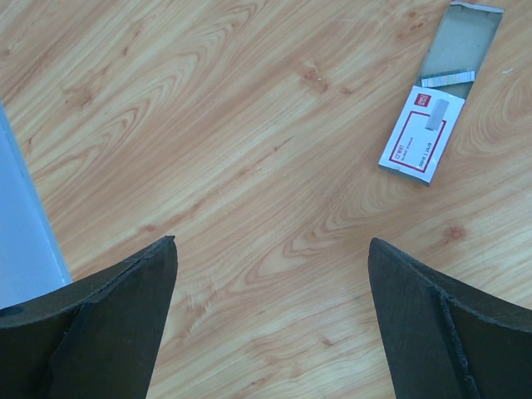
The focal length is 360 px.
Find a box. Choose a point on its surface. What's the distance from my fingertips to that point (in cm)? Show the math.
Where the fingertips would meet: pixel (271, 245), depth ≈ 14.9 cm
Box: pixel (470, 22), depth ≈ 26.9 cm
Ahead = object depth − fingertip depth = 26.9 − 14.9 = 12.0 cm
Right of the fingertips ≈ 14.9 cm
Down from the fingertips ≈ -15.4 cm
Distance = √(ahead² + right² + down²) = √(12.0² + 14.9² + (-15.4)²) = 24.6 cm
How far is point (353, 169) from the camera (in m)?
0.295
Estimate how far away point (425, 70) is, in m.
0.280
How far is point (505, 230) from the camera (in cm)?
25.7
